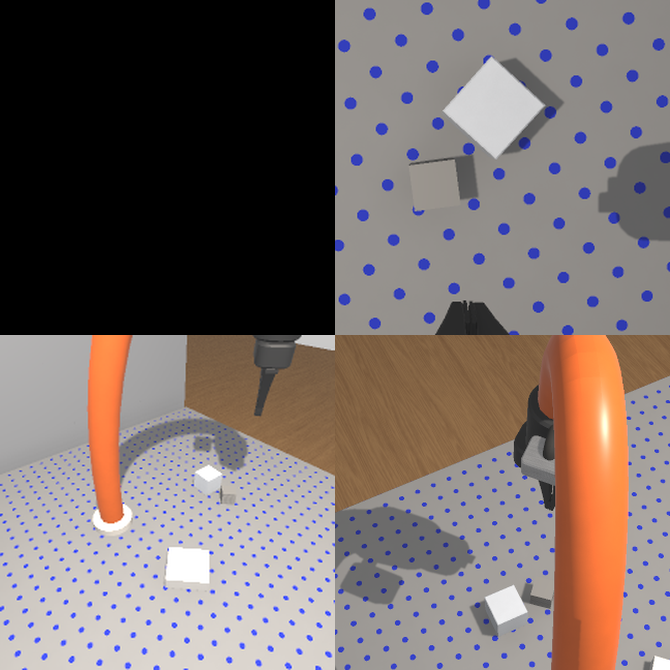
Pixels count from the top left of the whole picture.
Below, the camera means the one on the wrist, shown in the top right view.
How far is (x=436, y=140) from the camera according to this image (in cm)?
37.9

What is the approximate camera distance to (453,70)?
14.87 inches

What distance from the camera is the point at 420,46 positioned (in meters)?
0.373

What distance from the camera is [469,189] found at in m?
0.385

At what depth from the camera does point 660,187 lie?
0.407 metres

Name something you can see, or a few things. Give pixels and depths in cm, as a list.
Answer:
- cube [434,184]: 34.8 cm

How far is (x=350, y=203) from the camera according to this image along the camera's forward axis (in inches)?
14.67

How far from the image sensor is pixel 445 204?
35.0 centimetres

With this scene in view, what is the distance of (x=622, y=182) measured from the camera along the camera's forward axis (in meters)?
0.403
